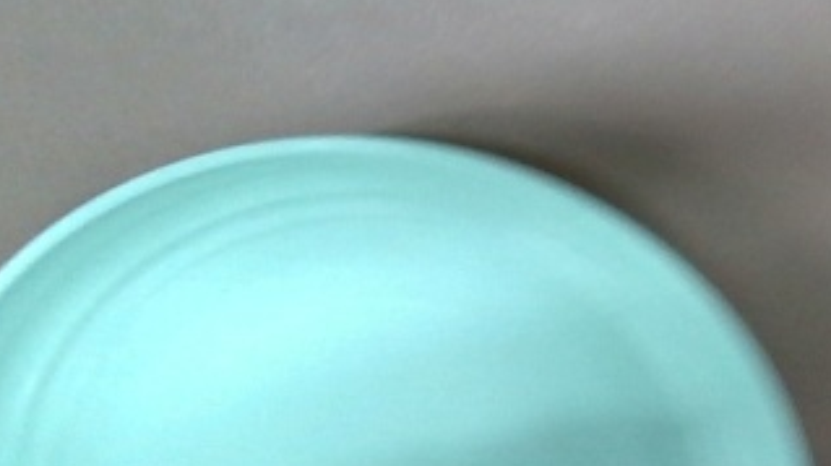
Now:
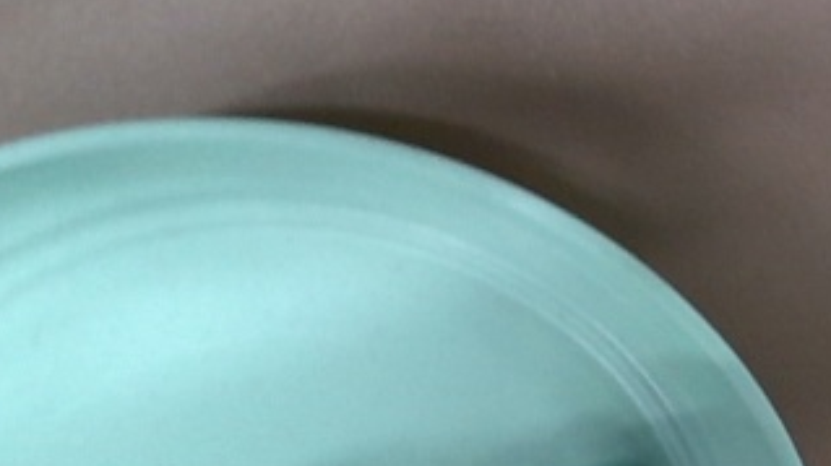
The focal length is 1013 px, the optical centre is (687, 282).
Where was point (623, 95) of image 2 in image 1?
[692, 145]
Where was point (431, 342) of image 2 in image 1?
[525, 323]
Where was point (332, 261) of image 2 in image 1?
[458, 253]
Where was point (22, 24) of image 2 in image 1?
[251, 56]
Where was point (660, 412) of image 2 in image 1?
[698, 396]
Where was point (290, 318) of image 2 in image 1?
[420, 294]
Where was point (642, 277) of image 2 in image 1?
[695, 285]
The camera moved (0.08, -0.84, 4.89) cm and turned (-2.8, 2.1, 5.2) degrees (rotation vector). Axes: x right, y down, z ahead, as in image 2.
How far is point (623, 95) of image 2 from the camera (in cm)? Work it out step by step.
In image 1: (692, 145)
Lens distortion: small
Without the rotation = (692, 145) rotated by (2.8, -2.1, -5.2) degrees = (640, 96)
Shift in x = 640 - 623 = 17 px
Pixels from centre = 640 - 687 = -47 px
Depth = (focal length * move right - pixels from centre * move ahead) / shift = (1013 * 0.08 - (-47) * 4.89) / 17 = (81.04 - (-229.83)) / 17 = 310.87 / 17 = 18.3 cm
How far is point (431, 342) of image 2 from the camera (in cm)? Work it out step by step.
In image 1: (525, 323)
Lens distortion: small
Without the rotation = (525, 323) rotated by (2.8, -2.1, -5.2) degrees = (489, 290)
Shift in x = 489 - 431 = 58 px
Pixels from centre = 489 - 687 = -198 px
Depth = (focal length * move right - pixels from centre * move ahead) / shift = (1013 * 0.08 - (-198) * 4.89) / 58 = (81.04 - (-968.22)) / 58 = 1049.26 / 58 = 18.1 cm
